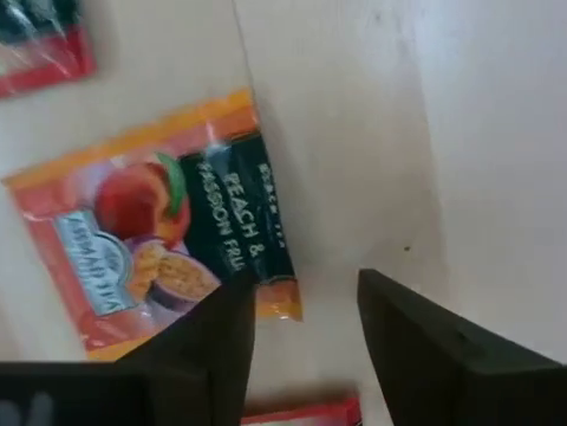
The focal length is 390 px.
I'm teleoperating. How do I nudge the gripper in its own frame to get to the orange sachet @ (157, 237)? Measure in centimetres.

Left: 4.5 cm, then up: 0.9 cm, then forward: 1.1 cm.

